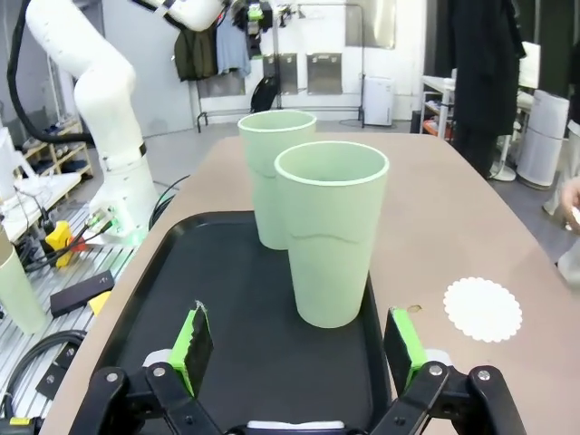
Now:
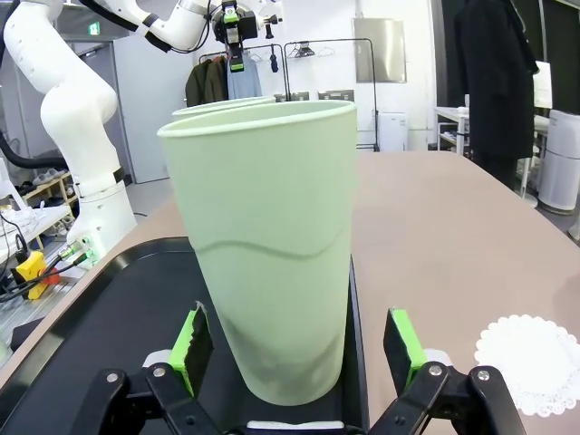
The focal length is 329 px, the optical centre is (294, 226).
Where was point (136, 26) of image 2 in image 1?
[155, 8]
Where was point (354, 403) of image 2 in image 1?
[373, 331]
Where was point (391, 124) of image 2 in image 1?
[377, 89]
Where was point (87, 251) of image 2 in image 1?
[112, 219]
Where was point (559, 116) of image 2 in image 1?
[543, 97]
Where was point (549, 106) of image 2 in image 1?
[535, 86]
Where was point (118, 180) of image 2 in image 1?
[142, 154]
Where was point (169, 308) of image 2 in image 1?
[230, 272]
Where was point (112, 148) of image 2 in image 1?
[138, 124]
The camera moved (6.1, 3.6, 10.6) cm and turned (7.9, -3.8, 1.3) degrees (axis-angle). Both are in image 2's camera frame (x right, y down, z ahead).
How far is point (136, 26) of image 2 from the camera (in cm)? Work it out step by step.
In image 1: (155, 8)
Lens distortion: too large to triangulate
Estimated depth ≈ 60.2 cm
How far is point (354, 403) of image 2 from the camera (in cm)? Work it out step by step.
In image 1: (373, 331)
Lens distortion: too large to triangulate
Estimated depth ≈ 16.3 cm
